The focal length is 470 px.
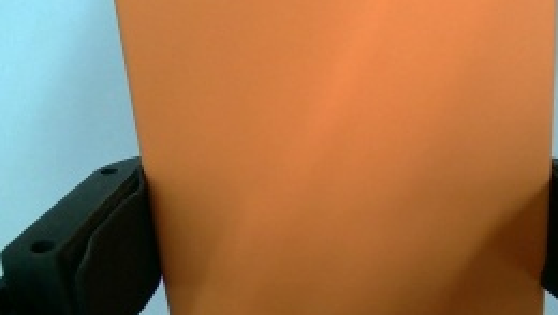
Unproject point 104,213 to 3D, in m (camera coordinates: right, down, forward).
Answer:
(-0.026, 0.008, 0.071)

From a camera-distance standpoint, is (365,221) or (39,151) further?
(39,151)

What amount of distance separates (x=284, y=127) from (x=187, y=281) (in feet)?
0.107

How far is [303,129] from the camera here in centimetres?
7.6

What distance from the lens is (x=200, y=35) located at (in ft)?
0.247

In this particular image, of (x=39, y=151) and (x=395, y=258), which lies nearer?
(x=395, y=258)

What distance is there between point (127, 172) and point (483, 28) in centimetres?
6.3

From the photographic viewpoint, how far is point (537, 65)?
0.239 ft

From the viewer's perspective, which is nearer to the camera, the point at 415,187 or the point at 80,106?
the point at 415,187

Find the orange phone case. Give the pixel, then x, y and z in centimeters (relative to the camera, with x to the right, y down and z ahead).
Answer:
(335, 142), at (0.9, -0.2, 7.6)

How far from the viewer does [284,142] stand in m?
0.077

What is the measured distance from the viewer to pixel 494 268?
7.9 cm

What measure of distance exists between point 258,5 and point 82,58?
6.66 inches

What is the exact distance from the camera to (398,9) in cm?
7.3

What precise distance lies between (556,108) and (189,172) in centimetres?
19.9

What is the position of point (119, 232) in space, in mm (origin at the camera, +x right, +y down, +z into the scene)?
(-24, 12, 72)

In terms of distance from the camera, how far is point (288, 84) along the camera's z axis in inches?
2.97

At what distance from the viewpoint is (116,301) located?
71 millimetres
